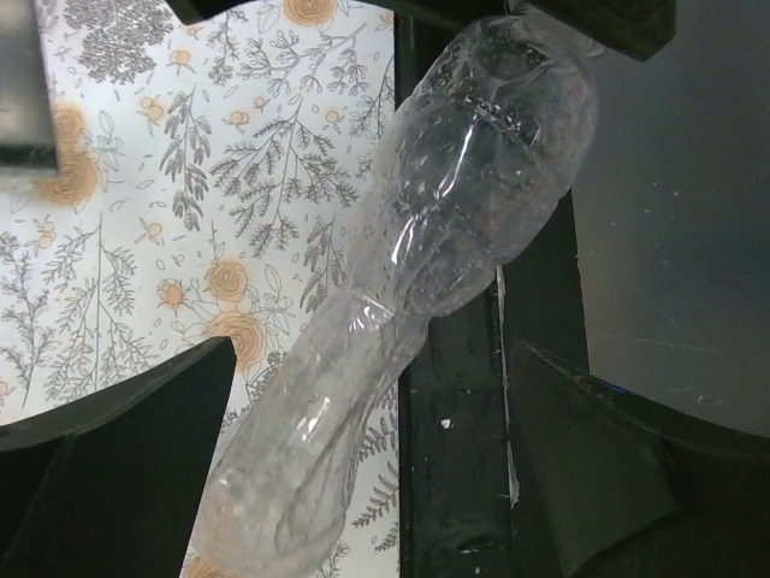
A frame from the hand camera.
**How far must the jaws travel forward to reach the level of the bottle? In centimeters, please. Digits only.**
1.2

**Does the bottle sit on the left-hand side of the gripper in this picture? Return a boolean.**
False

